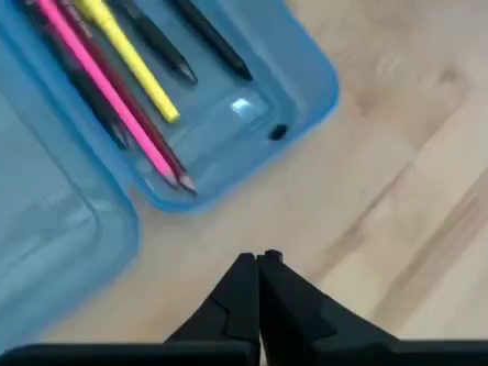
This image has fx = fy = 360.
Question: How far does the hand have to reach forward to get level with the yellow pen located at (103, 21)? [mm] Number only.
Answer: 137

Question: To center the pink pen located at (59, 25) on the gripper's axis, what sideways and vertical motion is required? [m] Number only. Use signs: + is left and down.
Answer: [0.102, -0.081]

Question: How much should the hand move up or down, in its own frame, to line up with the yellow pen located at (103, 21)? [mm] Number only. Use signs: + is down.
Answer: -84

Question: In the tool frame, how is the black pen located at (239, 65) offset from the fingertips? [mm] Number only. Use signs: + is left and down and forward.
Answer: [-3, -60, 148]

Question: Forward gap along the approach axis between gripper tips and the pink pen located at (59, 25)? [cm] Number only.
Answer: 12.8

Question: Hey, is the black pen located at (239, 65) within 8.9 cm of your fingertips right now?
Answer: nope

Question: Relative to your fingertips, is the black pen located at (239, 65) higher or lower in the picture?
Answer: higher

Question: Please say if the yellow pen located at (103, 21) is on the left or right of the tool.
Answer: left

